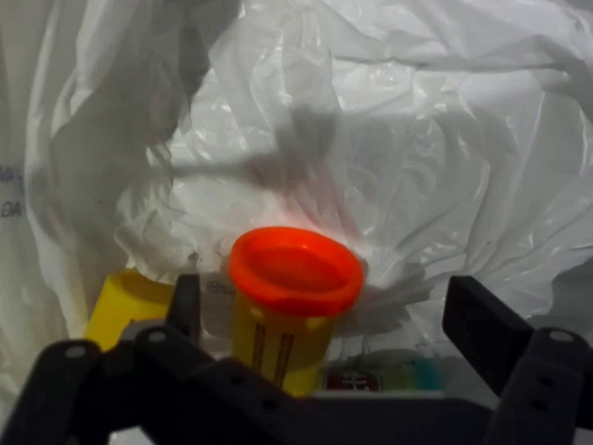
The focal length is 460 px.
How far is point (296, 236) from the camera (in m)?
0.189
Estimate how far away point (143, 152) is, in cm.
18.3
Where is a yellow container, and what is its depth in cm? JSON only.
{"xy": [295, 271], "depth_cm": 17.7}
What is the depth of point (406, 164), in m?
0.183
